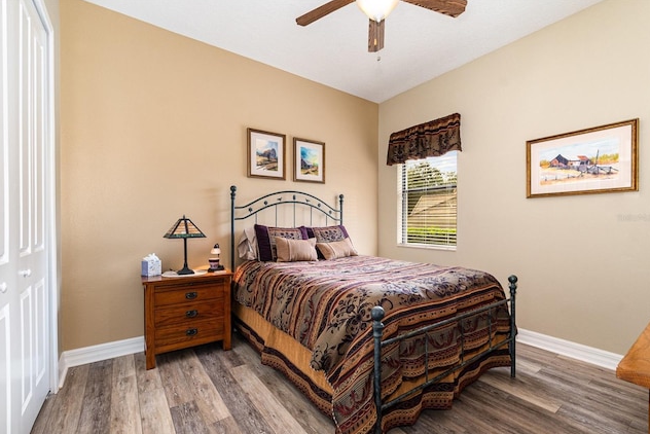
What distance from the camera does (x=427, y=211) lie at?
393 cm

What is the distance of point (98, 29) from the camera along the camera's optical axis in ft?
8.32

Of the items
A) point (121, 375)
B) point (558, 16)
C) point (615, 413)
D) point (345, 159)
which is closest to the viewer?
point (615, 413)

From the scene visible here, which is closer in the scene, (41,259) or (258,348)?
(41,259)

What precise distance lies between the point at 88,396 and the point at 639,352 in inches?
110

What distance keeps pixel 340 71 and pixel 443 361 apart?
126 inches

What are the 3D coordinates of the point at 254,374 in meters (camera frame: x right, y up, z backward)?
(-0.52, -1.16, -2.23)

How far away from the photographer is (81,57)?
2465 millimetres

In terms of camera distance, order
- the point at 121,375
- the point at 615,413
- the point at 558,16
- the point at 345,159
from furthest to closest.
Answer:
the point at 345,159, the point at 558,16, the point at 121,375, the point at 615,413

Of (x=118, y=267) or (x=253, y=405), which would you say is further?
(x=118, y=267)

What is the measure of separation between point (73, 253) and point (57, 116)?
3.41 ft

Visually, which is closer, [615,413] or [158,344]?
[615,413]

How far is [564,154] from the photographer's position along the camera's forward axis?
8.78ft

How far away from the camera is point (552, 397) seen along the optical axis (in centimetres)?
195

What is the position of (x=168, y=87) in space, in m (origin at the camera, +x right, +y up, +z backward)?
(-1.47, 1.21, -2.85)

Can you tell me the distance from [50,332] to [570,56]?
453 centimetres

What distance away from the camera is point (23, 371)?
1.48 m

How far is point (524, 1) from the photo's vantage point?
2.47m

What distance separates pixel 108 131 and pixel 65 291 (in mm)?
1338

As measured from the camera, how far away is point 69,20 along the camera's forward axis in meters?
2.42

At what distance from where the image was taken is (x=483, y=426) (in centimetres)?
168

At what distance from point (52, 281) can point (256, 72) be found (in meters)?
2.68

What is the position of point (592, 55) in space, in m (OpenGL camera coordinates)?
(2.21, 1.34, -2.52)
